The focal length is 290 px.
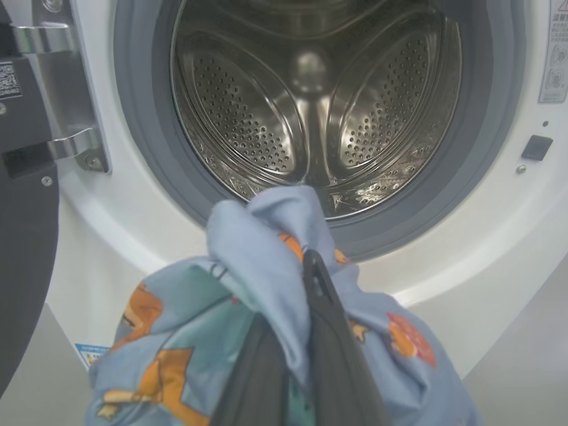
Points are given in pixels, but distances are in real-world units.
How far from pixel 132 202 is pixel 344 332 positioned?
28.4cm

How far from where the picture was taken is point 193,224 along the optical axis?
0.309 meters

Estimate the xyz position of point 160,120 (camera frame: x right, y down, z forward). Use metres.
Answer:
(-0.105, -0.078, 0.259)

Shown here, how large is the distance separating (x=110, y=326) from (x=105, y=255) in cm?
12.1

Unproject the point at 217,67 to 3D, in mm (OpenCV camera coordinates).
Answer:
(-124, -274, 569)

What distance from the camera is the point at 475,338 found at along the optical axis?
0.370 metres

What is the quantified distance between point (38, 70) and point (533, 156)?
408 millimetres

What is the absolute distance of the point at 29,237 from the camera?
21.8cm

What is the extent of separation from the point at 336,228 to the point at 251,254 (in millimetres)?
276

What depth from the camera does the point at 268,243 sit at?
0.273 ft

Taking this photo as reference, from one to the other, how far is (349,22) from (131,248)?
0.495m

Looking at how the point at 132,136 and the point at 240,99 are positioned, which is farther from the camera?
the point at 240,99

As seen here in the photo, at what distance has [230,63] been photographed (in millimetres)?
562

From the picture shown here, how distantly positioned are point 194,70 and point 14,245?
470mm

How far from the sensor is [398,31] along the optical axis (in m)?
0.507

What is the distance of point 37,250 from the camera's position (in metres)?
0.226

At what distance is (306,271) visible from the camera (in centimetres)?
8.8

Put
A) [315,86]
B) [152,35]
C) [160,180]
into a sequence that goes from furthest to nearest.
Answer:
1. [315,86]
2. [160,180]
3. [152,35]

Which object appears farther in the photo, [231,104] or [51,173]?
[231,104]

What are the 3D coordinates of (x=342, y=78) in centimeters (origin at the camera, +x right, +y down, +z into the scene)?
(11.1, -25.2, 54.9)

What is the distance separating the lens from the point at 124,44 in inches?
8.90

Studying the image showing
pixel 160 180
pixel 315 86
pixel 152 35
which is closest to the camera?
pixel 152 35

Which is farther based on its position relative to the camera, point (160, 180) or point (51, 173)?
point (160, 180)
